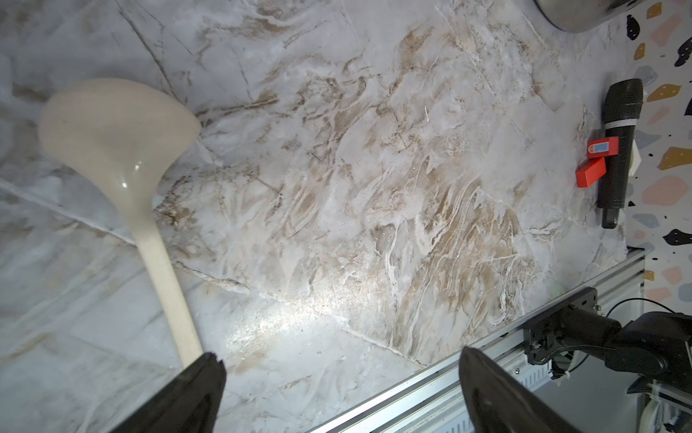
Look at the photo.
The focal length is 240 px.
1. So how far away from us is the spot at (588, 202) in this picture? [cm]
44.0 centimetres
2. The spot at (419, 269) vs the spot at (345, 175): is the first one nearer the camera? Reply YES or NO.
NO
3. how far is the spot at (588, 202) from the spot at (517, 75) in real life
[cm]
26.9 centimetres
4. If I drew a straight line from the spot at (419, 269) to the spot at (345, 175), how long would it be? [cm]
14.7 centimetres
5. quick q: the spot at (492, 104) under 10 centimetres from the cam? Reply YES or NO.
NO
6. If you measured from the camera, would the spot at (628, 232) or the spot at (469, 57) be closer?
the spot at (469, 57)
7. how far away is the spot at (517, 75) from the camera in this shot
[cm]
35.2 centimetres
